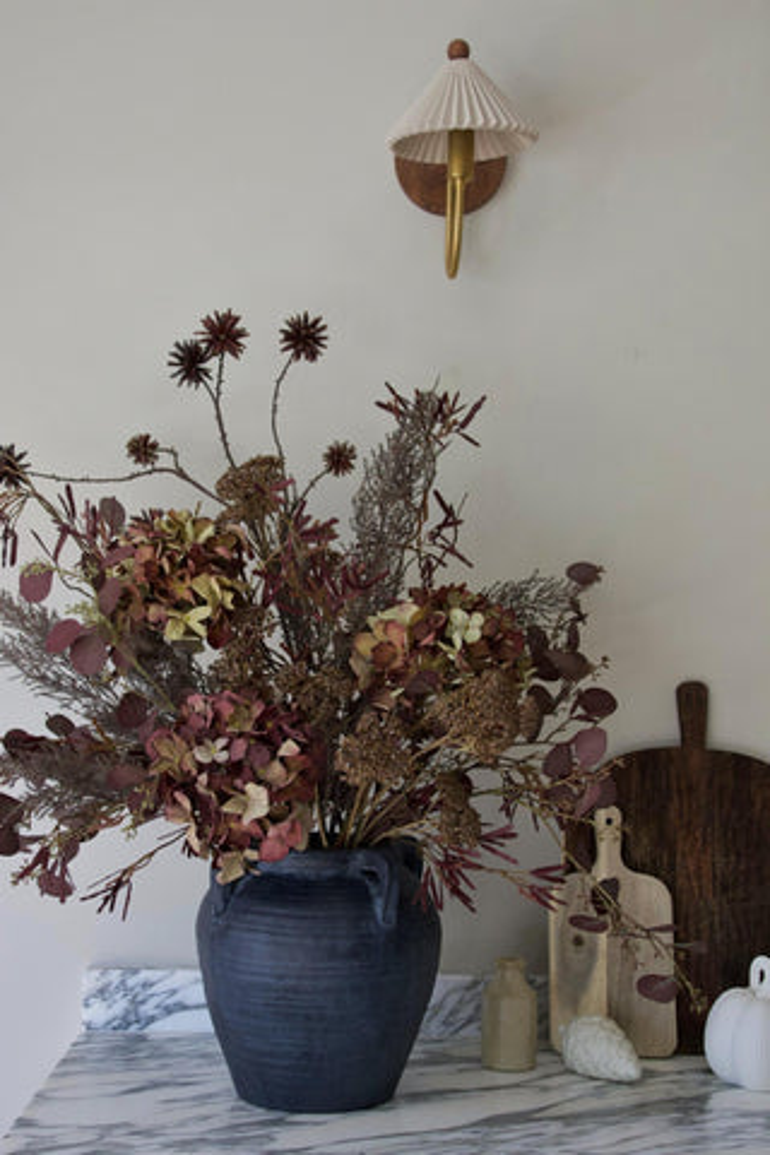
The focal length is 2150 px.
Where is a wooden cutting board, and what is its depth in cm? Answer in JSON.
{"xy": [612, 954], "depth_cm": 280.8}
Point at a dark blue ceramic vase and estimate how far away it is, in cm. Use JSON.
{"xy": [318, 975], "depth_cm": 248.0}
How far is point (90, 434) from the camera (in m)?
2.90
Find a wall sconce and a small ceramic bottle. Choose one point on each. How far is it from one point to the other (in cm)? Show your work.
Wall sconce: at (455, 145), depth ~ 279.7 cm
Small ceramic bottle: at (508, 1019), depth ~ 271.8 cm
Offset across the image ~ 112.3 cm
Depth offset = 279.7 - 271.8 = 7.9 cm
Straight-line distance = sqrt(offset across the image**2 + depth offset**2) = sqrt(112.3**2 + 7.9**2) = 112.6 cm
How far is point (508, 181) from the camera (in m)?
2.90
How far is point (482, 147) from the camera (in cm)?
285.2
